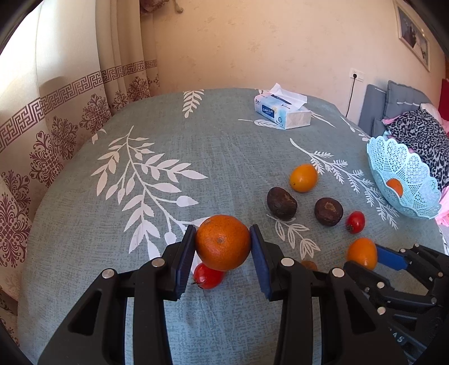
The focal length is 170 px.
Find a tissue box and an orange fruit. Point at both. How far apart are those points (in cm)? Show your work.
Tissue box: at (276, 109), depth ≈ 35.0 cm
Orange fruit: at (223, 240), depth ≈ 10.2 cm
Difference across the image ≈ 23.7 cm
Depth difference = 35.0 - 10.2 = 24.8 cm
Straight-line distance = √(difference across the image² + depth difference²) = √(23.7² + 24.8²) = 34.3 cm
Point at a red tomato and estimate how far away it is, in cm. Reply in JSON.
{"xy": [206, 278], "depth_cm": 13.4}
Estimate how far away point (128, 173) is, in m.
0.257
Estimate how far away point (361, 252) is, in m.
0.115
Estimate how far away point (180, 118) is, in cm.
39.7
